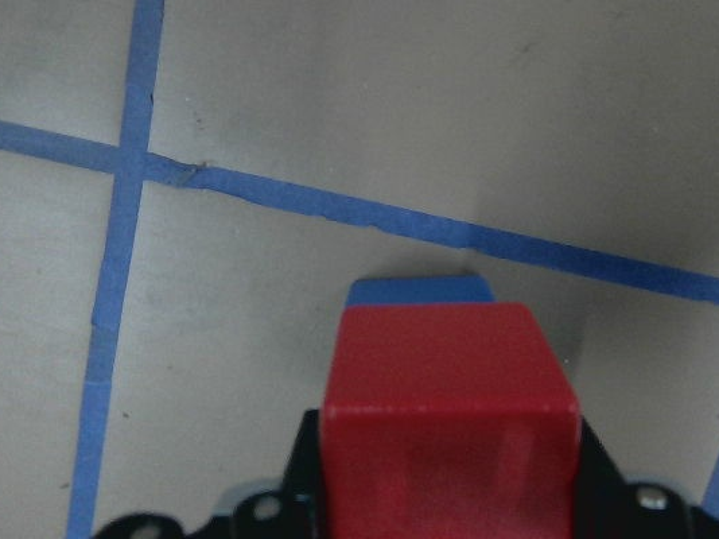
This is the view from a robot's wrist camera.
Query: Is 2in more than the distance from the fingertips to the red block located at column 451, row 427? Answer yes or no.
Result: yes
